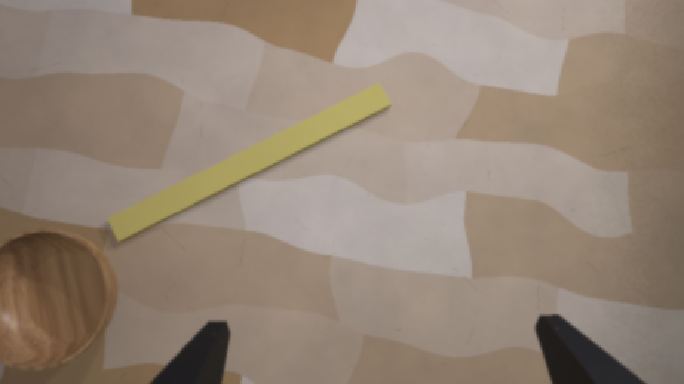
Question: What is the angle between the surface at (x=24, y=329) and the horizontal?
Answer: About 45°.

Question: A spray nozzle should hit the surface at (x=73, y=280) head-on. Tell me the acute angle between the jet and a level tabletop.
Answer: About 90°.

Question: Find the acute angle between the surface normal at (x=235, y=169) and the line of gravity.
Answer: About 0°.

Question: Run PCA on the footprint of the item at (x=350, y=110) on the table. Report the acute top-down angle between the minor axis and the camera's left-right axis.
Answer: About 62°.

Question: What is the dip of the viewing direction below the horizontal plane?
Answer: About 81°.

